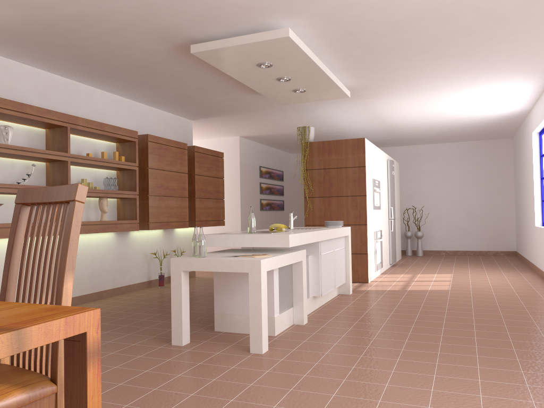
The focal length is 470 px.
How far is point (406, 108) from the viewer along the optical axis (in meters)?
6.95

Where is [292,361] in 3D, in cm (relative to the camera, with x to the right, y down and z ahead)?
(14, 102, 306)

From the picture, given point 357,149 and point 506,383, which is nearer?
point 506,383

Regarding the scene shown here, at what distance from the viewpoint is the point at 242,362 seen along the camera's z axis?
3.06m

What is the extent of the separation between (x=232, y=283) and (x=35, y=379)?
2.54 m

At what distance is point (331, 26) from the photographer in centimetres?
389

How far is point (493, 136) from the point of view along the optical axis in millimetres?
9779

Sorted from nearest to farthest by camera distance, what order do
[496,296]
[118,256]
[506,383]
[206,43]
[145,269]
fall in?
[506,383] < [206,43] < [496,296] < [118,256] < [145,269]

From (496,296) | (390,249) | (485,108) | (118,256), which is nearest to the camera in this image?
(496,296)

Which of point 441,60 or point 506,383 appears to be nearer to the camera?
point 506,383

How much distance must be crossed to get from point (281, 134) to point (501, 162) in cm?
488

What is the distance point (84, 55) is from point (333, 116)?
4061 mm

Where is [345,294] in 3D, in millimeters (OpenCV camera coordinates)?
(870, 1071, 5570)

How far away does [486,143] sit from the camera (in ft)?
33.5

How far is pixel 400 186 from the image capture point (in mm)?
10893

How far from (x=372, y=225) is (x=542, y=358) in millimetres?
3906

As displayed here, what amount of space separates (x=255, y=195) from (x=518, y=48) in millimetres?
6086

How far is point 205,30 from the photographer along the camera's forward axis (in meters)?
3.90

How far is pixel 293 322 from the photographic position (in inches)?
162

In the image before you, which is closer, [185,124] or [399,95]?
[399,95]

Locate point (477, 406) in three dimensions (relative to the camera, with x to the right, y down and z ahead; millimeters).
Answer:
(1002, 986, 2299)

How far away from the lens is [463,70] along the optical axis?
5.17 metres

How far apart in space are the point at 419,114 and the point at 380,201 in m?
1.50
